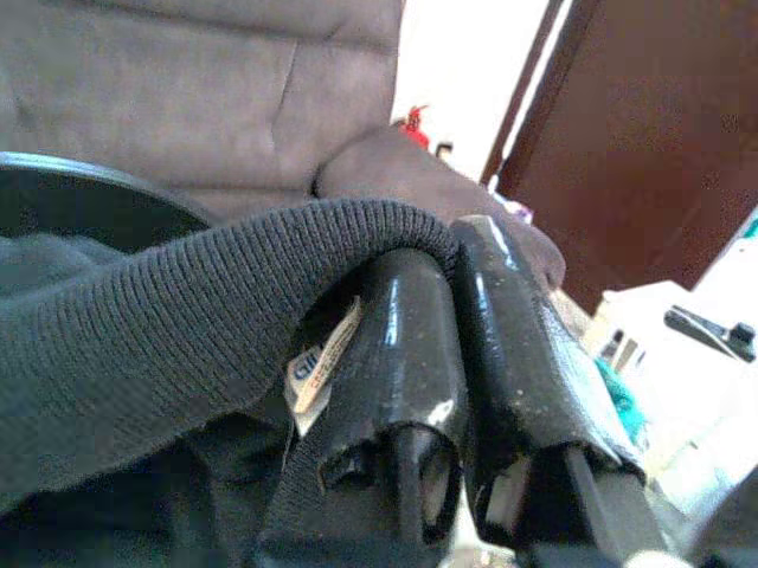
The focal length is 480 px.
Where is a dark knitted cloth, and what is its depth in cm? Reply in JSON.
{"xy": [164, 342], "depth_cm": 7.7}
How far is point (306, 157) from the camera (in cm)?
98.0
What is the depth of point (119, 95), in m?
0.79
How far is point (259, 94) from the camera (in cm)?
90.3
